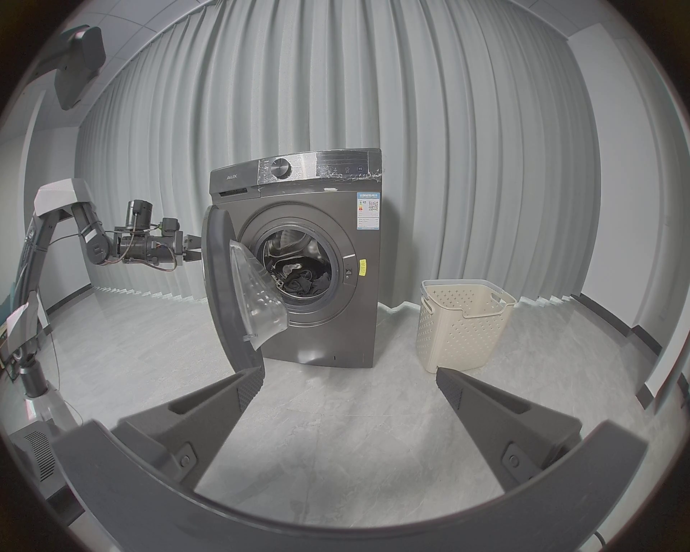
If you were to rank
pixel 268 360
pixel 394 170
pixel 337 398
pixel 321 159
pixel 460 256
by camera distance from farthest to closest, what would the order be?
1. pixel 460 256
2. pixel 394 170
3. pixel 268 360
4. pixel 337 398
5. pixel 321 159

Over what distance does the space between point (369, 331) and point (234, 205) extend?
66.3 centimetres

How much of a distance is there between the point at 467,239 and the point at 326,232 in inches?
38.11

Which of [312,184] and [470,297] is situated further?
[470,297]

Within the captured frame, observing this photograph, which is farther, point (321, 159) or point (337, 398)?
point (337, 398)

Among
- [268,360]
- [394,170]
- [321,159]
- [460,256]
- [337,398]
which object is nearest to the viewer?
[321,159]

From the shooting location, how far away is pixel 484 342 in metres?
0.64

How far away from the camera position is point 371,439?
483 mm

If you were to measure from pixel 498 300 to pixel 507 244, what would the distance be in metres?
0.63

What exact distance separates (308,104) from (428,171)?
80.2 cm

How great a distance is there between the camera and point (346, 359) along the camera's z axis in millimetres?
754

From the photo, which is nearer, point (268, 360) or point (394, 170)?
point (268, 360)

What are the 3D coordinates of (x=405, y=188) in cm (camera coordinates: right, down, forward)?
(33.4, -48.9, 96.2)

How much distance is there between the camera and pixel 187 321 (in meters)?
1.06

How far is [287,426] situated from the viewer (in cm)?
52.2

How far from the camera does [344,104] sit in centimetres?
81.3

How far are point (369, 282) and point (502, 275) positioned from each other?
1.17 m

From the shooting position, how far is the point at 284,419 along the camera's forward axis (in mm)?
546

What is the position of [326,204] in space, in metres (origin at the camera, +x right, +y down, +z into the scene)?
(-0.058, -0.212, 0.531)

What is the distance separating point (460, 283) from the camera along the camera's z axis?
81.4 centimetres

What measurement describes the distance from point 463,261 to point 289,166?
3.743 ft

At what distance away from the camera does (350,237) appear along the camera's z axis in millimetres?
564

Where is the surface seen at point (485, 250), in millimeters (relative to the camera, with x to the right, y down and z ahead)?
(931, -170, 1058)
